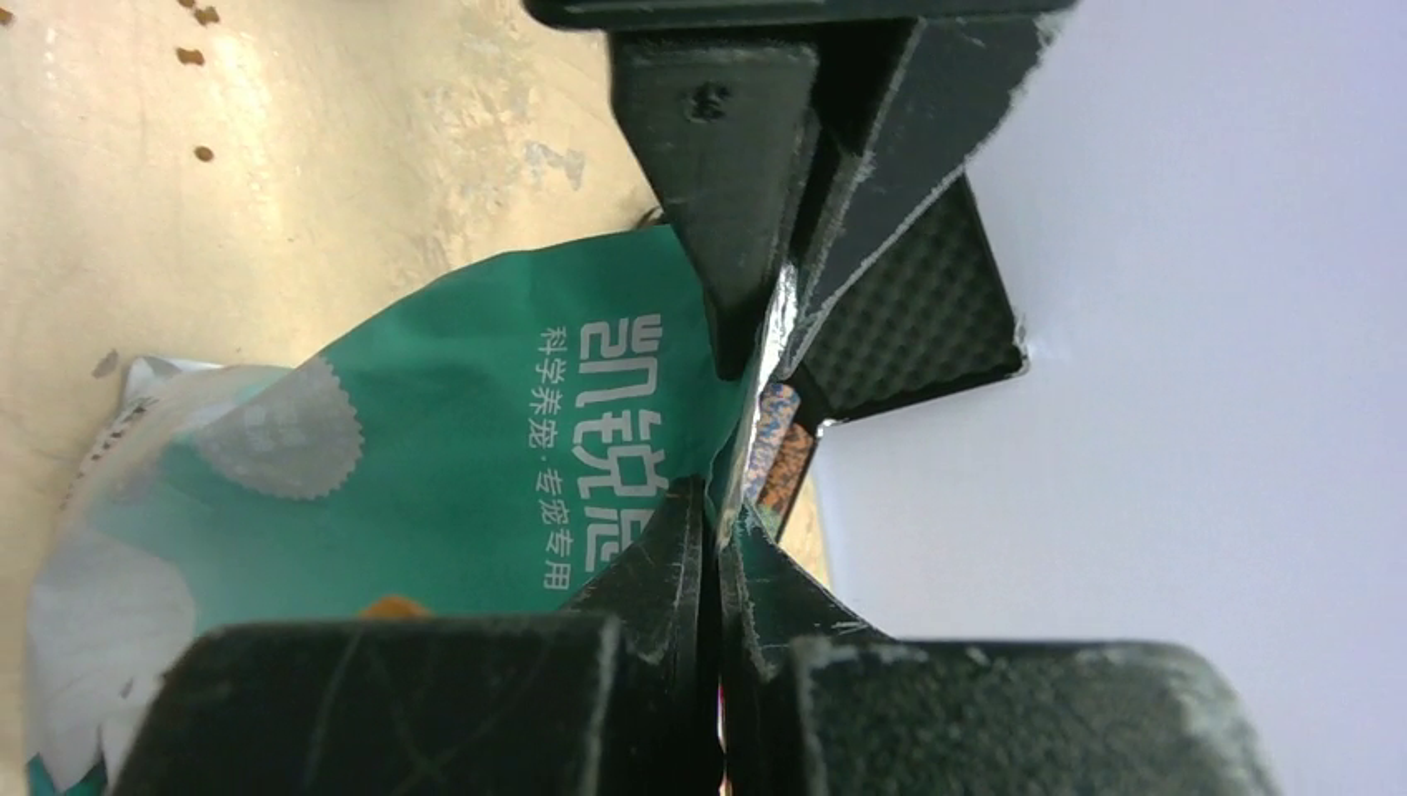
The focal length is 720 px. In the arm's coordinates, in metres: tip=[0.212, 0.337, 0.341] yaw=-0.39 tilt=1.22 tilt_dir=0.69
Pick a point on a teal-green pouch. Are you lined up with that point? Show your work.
Teal-green pouch: pixel (437, 468)
Spot straight below the gripper: (182, 528)
Gap right in the image ≈ -0.024 m, ignoring height (the point only appears right of the landing spot because of the viewpoint)
Gap up in the image ≈ 0.015 m
Image right, in the arm's axes = (cos(yaw), sin(yaw)) = (cos(-0.39), sin(-0.39)) = (0.925, -0.380)
Image up, in the arm's axes = (-sin(yaw), cos(yaw)) = (0.380, 0.925)
Move = gap right × image right + gap up × image up = -0.024 × (0.925, -0.380) + 0.015 × (0.380, 0.925) = (-0.017, 0.023) m
New position = tip + move = (0.212, 0.337) + (-0.017, 0.023) = (0.195, 0.360) m
Distance to move = √((-0.017)² + 0.023²) = 0.029 m
Lined up (within 0.02 m)? 0.029 ≥ 0.02, so no
